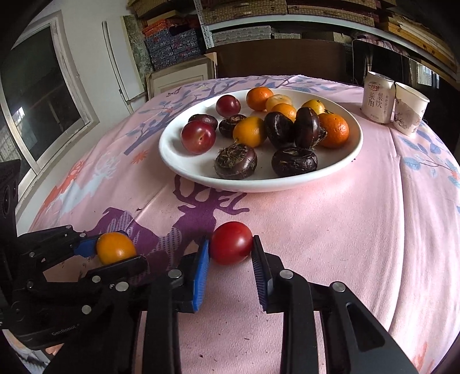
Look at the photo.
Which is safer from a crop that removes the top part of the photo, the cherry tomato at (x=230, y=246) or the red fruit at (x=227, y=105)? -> The cherry tomato
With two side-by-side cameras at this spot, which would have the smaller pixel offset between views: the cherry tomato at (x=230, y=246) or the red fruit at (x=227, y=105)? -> The red fruit
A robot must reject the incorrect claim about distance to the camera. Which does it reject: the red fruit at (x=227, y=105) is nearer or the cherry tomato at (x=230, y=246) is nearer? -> The red fruit is nearer
